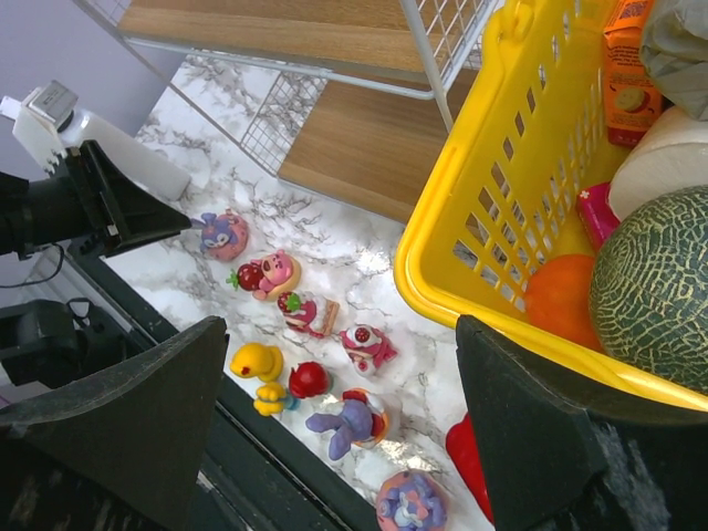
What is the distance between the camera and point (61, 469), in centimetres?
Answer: 6.6 centimetres
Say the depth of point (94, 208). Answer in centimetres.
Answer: 38.8 centimetres
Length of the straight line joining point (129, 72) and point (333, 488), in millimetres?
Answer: 699 millimetres
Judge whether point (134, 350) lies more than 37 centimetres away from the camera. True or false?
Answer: True
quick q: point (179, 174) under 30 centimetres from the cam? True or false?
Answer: False
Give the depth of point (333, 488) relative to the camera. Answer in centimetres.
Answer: 42.3 centimetres
